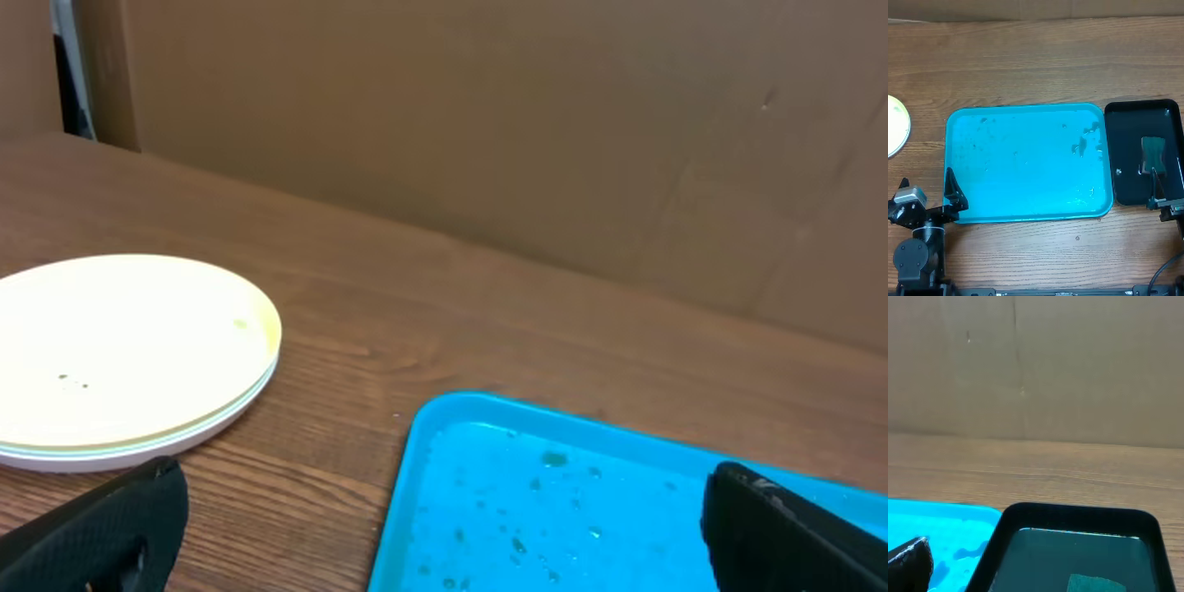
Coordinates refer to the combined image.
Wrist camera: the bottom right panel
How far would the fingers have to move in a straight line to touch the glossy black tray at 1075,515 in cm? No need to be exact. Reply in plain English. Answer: Distance from the fingertips to the glossy black tray at 1075,515: 27 centimetres.
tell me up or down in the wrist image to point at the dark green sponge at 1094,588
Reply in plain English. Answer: Judging by the wrist camera, the tool tip reaches alignment with the dark green sponge at 1094,588 by moving down.
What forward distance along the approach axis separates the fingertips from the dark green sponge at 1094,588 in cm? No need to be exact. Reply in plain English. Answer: The along-axis distance from the fingertips to the dark green sponge at 1094,588 works out to 11 centimetres.
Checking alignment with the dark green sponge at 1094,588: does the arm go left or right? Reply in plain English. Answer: To line up with the dark green sponge at 1094,588, the gripper must shift right.
